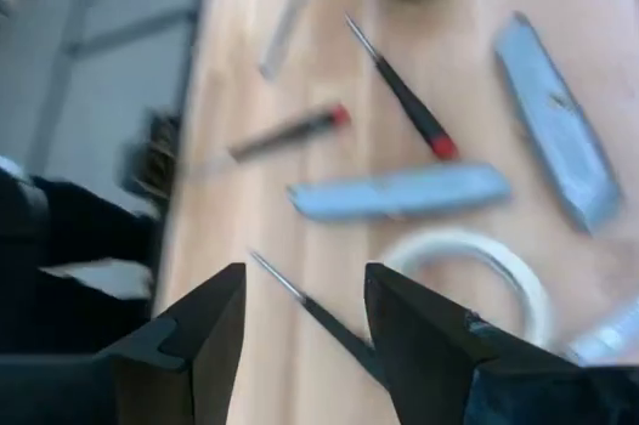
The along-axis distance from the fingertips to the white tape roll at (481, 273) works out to 12 cm.
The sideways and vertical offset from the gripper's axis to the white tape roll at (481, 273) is 12 cm to the right and 7 cm down.
